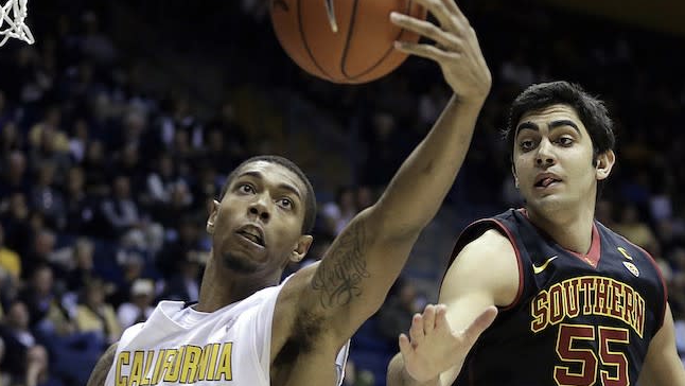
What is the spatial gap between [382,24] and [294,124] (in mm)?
11144

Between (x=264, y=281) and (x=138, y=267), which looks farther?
(x=138, y=267)

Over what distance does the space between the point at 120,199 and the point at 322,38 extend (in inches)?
279

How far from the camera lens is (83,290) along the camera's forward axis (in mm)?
8316

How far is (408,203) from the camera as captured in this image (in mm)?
2354

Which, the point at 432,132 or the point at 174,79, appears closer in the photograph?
the point at 432,132

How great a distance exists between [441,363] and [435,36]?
0.83m

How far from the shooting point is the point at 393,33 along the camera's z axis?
2.55m

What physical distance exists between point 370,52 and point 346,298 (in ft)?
2.01

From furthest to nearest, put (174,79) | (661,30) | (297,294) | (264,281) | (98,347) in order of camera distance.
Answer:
(661,30) → (174,79) → (98,347) → (264,281) → (297,294)

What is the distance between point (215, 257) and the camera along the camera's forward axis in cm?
340

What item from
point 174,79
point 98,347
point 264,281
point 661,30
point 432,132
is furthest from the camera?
point 661,30

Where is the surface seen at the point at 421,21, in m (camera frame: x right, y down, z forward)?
(0.16, -0.35, 2.16)

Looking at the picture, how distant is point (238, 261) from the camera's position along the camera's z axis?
131 inches

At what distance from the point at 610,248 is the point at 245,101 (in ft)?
34.5

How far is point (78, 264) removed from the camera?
853 cm

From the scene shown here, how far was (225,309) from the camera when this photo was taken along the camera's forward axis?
3.23 metres

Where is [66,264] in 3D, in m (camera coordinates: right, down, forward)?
(-2.25, 0.58, 8.56)

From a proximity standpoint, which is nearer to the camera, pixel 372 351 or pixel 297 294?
pixel 297 294

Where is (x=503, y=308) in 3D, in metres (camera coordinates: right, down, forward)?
(0.49, 0.35, 3.22)

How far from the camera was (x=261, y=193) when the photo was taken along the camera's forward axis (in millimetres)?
3414

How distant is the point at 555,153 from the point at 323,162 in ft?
32.6

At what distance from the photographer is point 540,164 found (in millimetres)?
3394
